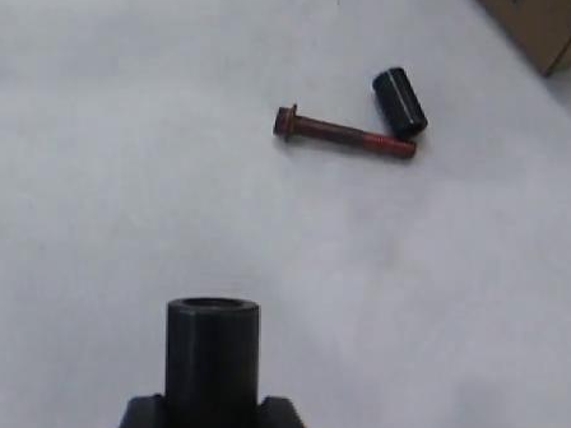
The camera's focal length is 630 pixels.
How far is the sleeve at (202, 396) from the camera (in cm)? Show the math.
Actual size ≈ 1.7 cm
Opposite edges: (163, 396), (258, 397)
Apparent size = √((258 - 163)² + (397 - 396)²) = 95 px
Distance from the camera = focal length × actual size / apparent size = 630 × 1.7 / 95 = 11.3 cm
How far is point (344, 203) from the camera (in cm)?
33.4
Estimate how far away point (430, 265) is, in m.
0.318
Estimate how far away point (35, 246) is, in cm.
34.8
